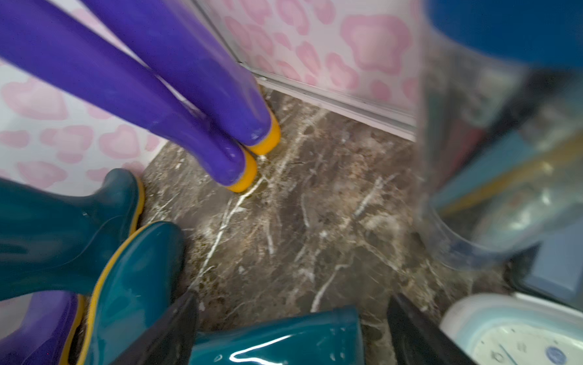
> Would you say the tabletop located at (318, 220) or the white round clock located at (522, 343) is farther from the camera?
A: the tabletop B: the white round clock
A
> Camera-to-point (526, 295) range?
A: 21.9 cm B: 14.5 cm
B
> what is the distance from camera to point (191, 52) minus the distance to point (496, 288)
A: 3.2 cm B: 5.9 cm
A
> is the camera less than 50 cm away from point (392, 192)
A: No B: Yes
B
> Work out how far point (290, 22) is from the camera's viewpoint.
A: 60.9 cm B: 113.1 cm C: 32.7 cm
C
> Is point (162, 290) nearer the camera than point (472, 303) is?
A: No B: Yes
A
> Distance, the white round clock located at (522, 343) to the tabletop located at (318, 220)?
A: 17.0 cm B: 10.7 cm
A
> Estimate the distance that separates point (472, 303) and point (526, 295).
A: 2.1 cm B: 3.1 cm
B
